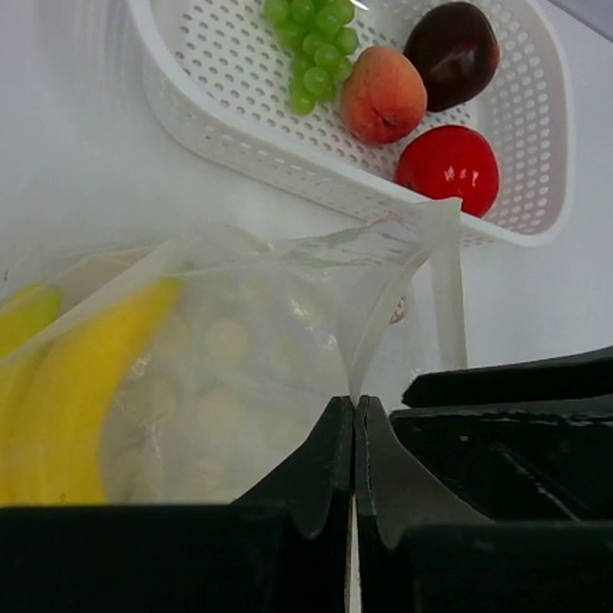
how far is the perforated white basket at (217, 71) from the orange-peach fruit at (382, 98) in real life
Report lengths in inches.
4.7

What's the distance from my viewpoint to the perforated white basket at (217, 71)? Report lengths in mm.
387

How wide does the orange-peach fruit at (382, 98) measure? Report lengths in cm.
6.1

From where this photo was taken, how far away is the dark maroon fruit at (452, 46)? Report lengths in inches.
16.9

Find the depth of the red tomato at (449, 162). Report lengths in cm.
40.7

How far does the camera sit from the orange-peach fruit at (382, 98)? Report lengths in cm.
39.6

